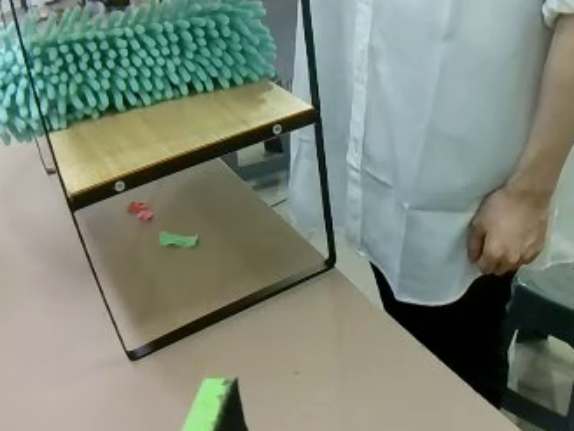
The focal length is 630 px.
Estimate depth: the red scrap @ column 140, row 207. 0.725 m.
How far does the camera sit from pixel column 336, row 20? 0.721 m.
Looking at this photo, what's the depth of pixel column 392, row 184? 0.739 m.
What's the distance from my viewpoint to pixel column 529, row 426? 1.227 m.
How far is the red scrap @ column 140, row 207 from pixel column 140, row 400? 0.292 m.
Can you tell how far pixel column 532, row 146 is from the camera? 0.594 m.
